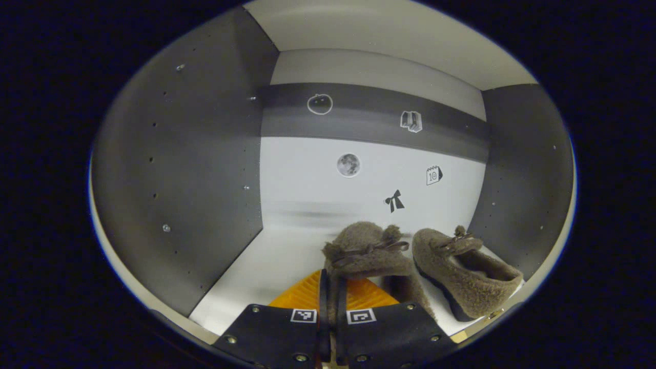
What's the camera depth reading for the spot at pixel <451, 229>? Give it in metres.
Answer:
0.338
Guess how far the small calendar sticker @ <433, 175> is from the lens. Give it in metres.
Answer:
0.295
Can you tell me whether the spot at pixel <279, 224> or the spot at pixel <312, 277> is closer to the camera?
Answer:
spot at pixel <312, 277>
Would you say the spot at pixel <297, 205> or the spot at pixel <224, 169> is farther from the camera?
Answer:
spot at pixel <297, 205>
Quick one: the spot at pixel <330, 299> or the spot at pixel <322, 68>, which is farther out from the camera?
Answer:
spot at pixel <322, 68>
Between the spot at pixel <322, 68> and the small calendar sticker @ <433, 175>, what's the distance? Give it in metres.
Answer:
0.335
